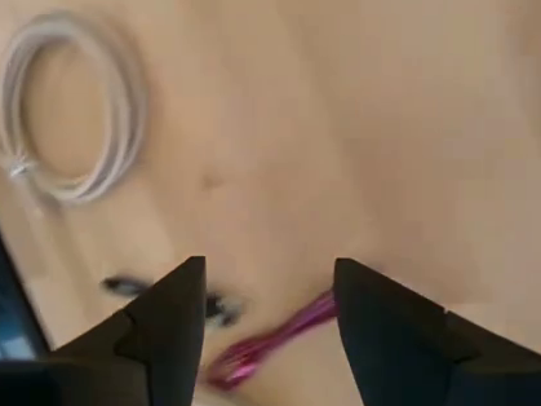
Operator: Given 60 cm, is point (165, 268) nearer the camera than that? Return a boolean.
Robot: True
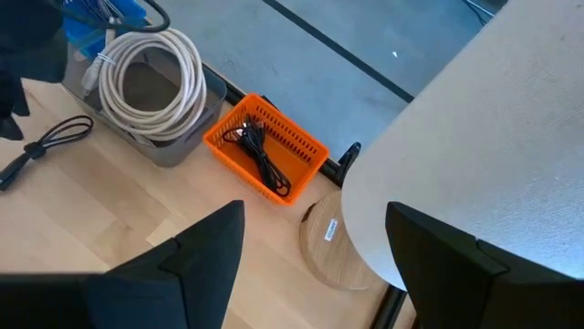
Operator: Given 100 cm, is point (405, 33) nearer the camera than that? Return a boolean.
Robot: False
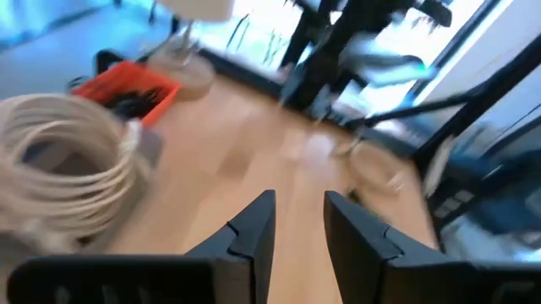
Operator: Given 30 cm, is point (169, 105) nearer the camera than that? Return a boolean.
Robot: False
